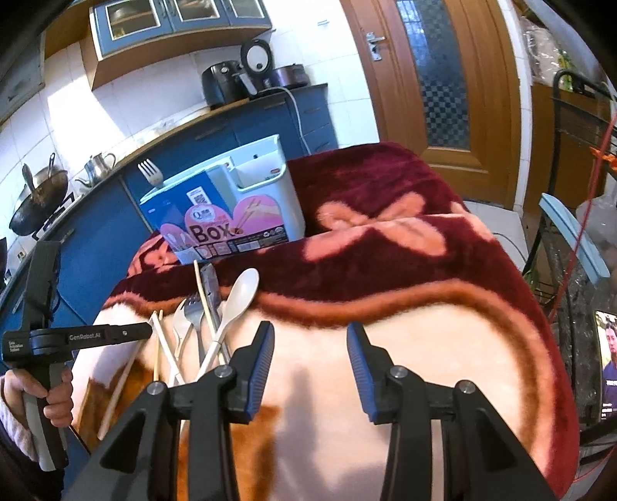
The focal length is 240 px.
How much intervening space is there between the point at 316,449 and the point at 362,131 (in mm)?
1537

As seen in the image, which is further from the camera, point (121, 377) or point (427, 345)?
point (121, 377)

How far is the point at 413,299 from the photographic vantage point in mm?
163

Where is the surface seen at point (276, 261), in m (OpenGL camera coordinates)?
(-0.034, 0.007, -0.244)

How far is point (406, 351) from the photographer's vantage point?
0.136m

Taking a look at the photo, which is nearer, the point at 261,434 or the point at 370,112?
the point at 261,434

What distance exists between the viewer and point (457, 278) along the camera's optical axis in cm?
16.1

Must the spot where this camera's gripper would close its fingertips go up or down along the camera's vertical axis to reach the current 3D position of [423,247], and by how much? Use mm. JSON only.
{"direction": "up", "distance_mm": 54}

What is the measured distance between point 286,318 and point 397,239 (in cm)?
12.5

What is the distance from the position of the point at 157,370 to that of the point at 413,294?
0.780 ft

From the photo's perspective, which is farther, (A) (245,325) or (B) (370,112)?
(B) (370,112)

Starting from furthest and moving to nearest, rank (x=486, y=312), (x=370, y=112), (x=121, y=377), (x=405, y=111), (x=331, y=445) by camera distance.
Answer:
(x=370, y=112) → (x=405, y=111) → (x=121, y=377) → (x=486, y=312) → (x=331, y=445)

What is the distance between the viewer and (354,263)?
0.685ft

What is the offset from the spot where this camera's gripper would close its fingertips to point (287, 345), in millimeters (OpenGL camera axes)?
(-17, -21, -38)

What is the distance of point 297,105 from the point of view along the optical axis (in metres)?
1.030

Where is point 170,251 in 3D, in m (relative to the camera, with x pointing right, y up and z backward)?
(-0.244, 0.029, -0.365)

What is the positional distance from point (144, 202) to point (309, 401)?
0.277m

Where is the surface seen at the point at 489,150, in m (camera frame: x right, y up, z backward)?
(0.979, 0.638, -0.887)

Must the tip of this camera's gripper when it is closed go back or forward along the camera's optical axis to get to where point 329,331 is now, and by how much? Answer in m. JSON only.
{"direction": "forward", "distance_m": 0.037}

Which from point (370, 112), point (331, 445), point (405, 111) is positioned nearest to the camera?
point (331, 445)

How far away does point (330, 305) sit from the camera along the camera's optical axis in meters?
0.183

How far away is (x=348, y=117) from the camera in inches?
48.79

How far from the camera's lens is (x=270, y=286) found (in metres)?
0.217

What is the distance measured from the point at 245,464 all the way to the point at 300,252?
7.78 inches

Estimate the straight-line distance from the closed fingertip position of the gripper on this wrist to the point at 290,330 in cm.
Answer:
5.0

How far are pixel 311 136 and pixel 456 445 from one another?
1379 mm

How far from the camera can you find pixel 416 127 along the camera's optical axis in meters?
1.047
